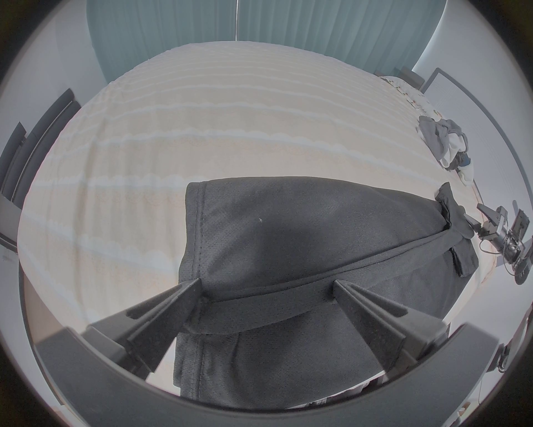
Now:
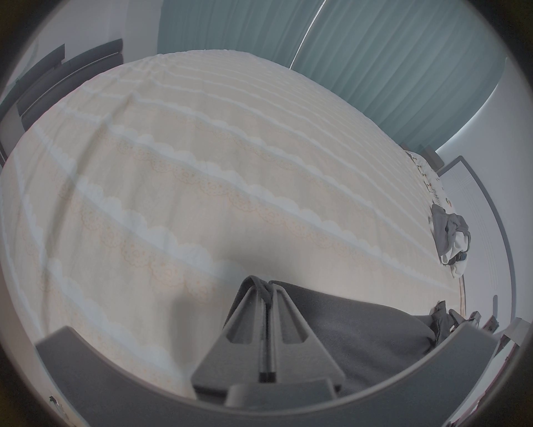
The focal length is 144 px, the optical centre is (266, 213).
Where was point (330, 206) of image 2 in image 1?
[277, 124]
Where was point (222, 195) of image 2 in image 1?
[184, 143]
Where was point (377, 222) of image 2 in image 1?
[337, 128]
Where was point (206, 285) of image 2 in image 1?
[182, 195]
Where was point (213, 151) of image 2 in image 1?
[173, 122]
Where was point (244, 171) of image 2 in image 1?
[198, 124]
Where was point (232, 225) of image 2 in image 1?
[194, 156]
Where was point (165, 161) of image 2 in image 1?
[143, 141]
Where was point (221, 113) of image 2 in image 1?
[175, 98]
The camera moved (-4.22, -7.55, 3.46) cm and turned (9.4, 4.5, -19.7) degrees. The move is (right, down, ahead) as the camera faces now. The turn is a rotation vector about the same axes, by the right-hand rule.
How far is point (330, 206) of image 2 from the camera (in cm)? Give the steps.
Match in image 1: (277, 124)
Lens distortion: too large to triangulate
Estimated depth ≈ 17.0 cm
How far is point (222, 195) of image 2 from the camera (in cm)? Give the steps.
Match in image 1: (184, 143)
Lens distortion: too large to triangulate
Estimated depth ≈ 12.5 cm
